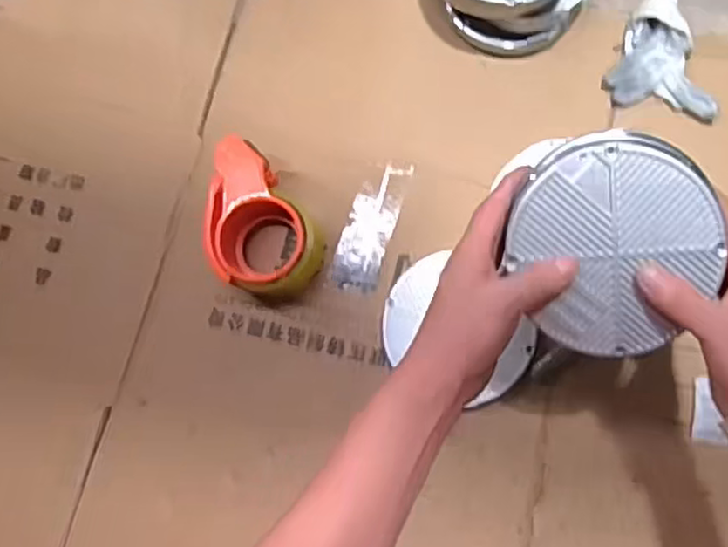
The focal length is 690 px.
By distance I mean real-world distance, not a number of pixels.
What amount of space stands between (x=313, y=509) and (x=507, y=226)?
206mm

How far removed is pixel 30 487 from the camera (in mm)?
671

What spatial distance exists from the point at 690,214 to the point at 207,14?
526 millimetres

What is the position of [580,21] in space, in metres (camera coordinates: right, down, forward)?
(0.217, -0.252, 0.656)

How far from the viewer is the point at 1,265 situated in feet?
2.37

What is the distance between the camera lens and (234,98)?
2.342 ft

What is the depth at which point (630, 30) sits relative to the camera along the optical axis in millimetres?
636

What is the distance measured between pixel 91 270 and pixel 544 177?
466 millimetres

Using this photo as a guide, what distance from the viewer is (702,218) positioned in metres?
0.41

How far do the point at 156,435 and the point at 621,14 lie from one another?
593 millimetres

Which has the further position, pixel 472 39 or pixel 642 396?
pixel 472 39

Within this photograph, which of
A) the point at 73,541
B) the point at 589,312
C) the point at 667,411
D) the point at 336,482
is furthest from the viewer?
the point at 73,541

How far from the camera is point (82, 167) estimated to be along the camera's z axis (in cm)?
72.9

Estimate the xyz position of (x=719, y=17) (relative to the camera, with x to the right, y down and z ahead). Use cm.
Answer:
(35.4, -25.4, 63.6)

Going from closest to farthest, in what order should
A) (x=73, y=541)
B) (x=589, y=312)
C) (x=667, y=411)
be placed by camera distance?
(x=589, y=312) → (x=667, y=411) → (x=73, y=541)

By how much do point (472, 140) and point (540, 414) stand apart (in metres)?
0.27

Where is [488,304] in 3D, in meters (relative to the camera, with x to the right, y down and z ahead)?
(0.077, 0.018, 0.414)

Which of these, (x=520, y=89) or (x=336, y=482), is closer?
(x=336, y=482)

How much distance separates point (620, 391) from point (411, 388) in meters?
0.29

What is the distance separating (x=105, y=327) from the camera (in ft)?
2.26

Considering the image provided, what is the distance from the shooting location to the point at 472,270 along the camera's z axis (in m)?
0.42

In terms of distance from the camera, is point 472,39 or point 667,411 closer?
point 667,411

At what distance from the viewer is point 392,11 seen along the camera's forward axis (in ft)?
2.26
